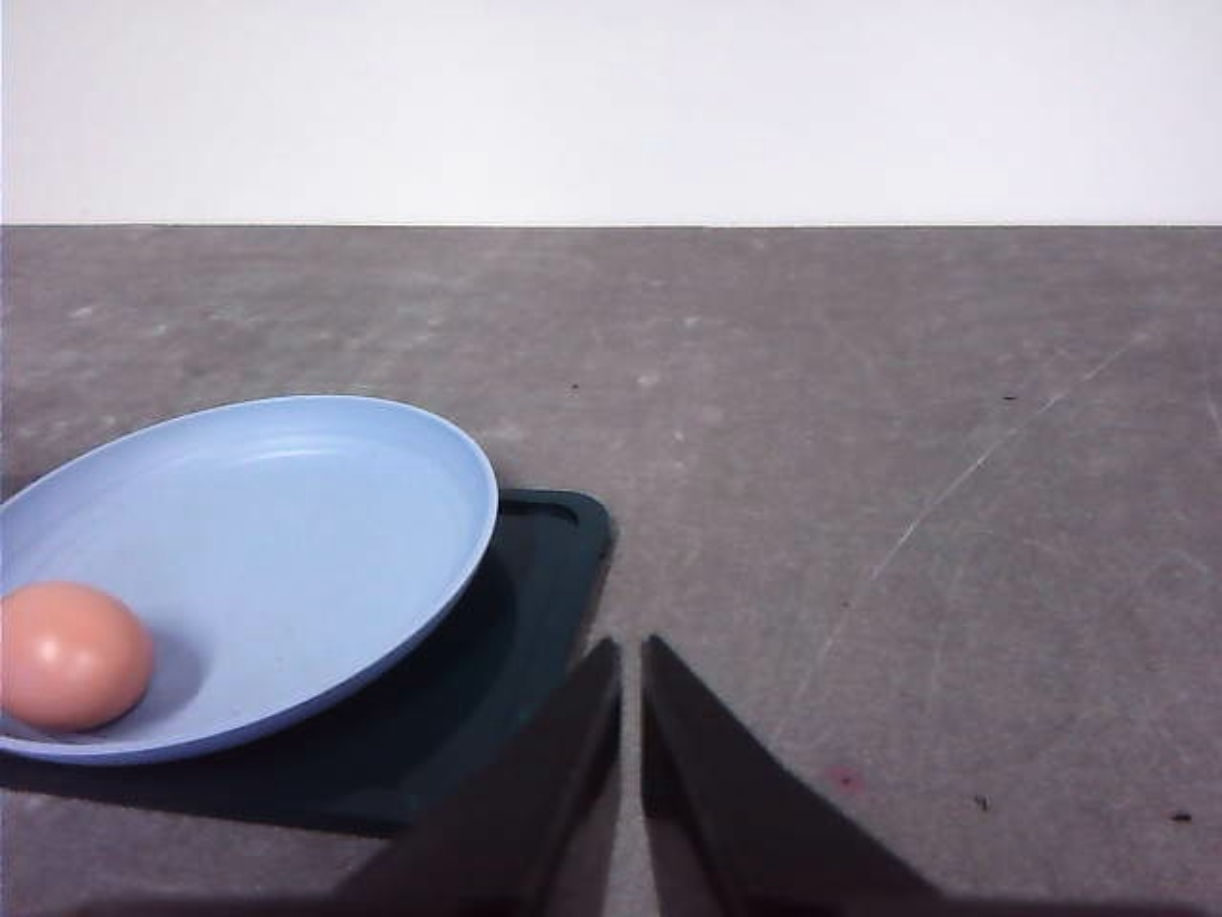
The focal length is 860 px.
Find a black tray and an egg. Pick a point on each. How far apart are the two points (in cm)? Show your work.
Black tray: at (358, 768), depth ~ 25.8 cm
Egg: at (73, 644), depth ~ 25.8 cm
Offset across the image ~ 9.2 cm
Depth offset = 25.8 - 25.8 = 0.0 cm
Total distance = sqrt(offset across the image**2 + depth offset**2) = sqrt(9.2**2 + 0.0**2) = 9.2 cm
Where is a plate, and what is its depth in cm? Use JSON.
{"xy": [287, 539], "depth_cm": 35.0}
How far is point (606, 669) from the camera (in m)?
0.110
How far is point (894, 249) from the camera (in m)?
0.638
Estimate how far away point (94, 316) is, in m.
0.594
